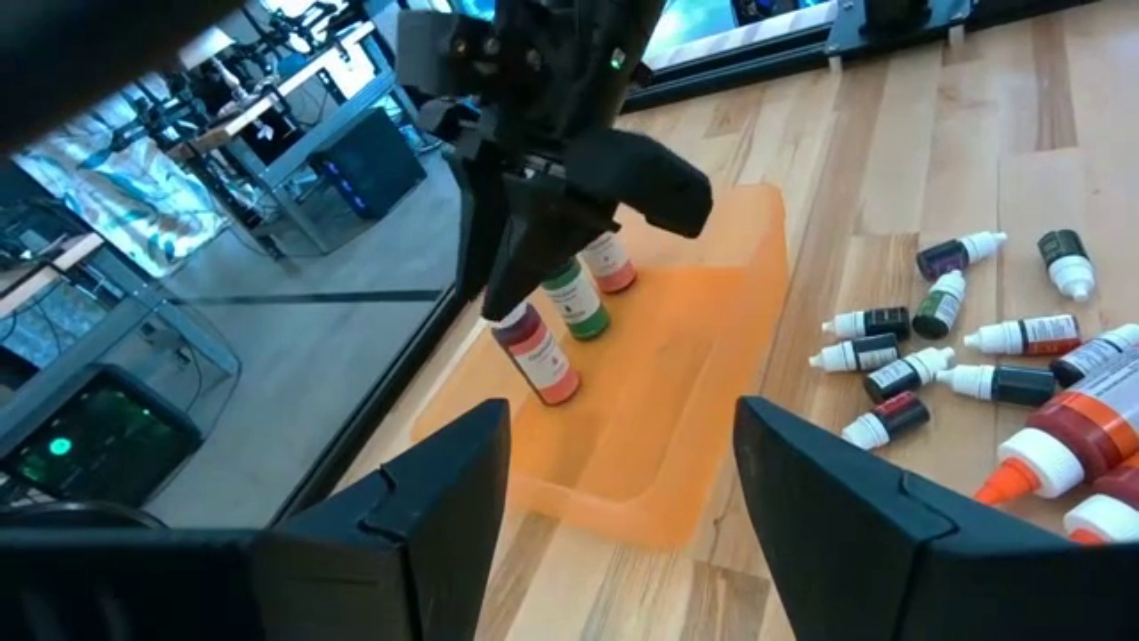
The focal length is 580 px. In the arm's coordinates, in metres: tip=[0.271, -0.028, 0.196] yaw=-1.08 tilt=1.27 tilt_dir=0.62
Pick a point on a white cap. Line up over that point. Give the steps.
White cap: at (1029, 446)
Going straight down, the gripper lands: below the picture
Offset right in the picture ≈ 0.129 m
Offset up in the picture ≈ 0.084 m
Picture right, in the arm's axes = (cos(yaw), sin(yaw)) = (cos(-1.08), sin(-1.08)) = (0.471, -0.882)
Picture up, in the arm's axes = (-sin(yaw), cos(yaw)) = (0.882, 0.471)
Move = offset right * picture right + offset up * picture up = 0.129 * (0.471, -0.882) + 0.084 * (0.882, 0.471) = (0.135, -0.074) m
Target = tip + move = (0.271, -0.028) + (0.135, -0.074) = (0.406, -0.102) m
Length of the move = sqrt(0.135^2 + (-0.074)^2) = 0.154 m
Lined up already (within 0.02 m)? 0.154 >= 0.02, so no
